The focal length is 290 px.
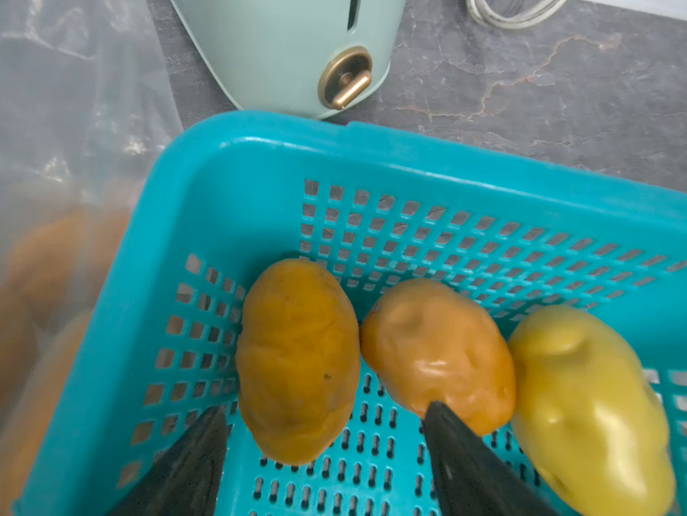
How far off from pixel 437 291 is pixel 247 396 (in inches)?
3.85

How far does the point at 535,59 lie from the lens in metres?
0.292

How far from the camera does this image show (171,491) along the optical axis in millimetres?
63

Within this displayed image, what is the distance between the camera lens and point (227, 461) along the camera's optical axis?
0.499ft

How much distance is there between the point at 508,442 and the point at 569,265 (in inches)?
4.34

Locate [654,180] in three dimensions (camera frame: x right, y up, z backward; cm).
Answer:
(26.6, 6.2, -27.0)

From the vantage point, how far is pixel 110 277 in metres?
0.080

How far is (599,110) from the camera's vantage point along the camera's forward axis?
285mm

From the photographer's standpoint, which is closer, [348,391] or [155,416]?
[155,416]

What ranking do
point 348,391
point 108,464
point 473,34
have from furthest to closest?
point 473,34, point 348,391, point 108,464

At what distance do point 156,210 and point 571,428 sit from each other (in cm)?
18.9

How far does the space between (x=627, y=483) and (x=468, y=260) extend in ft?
0.353

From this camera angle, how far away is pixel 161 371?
0.300 feet

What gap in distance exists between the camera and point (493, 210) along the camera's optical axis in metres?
0.118

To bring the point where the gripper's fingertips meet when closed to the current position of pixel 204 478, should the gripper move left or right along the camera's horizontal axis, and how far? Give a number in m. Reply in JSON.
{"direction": "left", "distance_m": 0.033}

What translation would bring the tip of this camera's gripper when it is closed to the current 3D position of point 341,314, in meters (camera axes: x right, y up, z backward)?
(0.006, 0.026, -0.039)

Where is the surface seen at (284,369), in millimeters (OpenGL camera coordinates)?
(-25, -43, -117)

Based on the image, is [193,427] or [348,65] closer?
[193,427]

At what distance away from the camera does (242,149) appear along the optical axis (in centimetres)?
9.9

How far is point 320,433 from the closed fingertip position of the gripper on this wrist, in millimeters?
31

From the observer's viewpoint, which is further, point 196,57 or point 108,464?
point 196,57

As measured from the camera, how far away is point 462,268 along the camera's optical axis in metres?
0.152

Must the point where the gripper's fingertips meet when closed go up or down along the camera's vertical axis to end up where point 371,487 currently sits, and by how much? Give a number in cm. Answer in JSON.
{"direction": "down", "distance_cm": 7.1}

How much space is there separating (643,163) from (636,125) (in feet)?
0.125

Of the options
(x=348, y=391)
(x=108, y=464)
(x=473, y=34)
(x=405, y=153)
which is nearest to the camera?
(x=108, y=464)

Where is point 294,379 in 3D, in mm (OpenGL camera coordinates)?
(-20, -46, -116)
